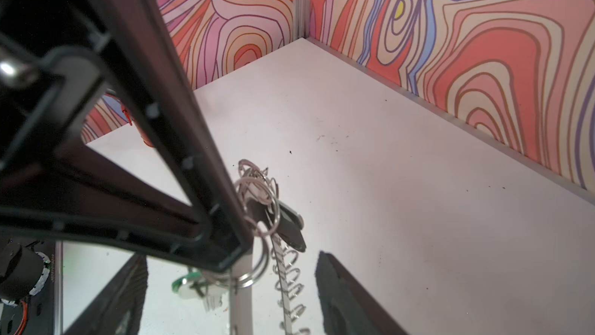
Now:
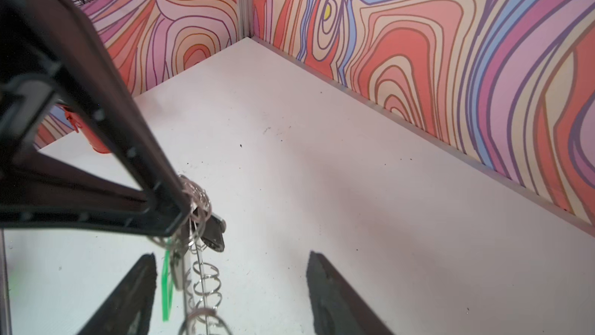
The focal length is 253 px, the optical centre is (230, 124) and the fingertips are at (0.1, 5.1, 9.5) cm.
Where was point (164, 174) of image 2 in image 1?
[223, 194]
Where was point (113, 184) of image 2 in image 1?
[162, 195]
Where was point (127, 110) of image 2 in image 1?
[188, 107]
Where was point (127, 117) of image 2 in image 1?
[187, 116]
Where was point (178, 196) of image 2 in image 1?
[239, 224]
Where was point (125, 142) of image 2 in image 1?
[181, 149]
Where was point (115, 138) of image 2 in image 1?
[170, 143]
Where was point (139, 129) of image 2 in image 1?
[199, 133]
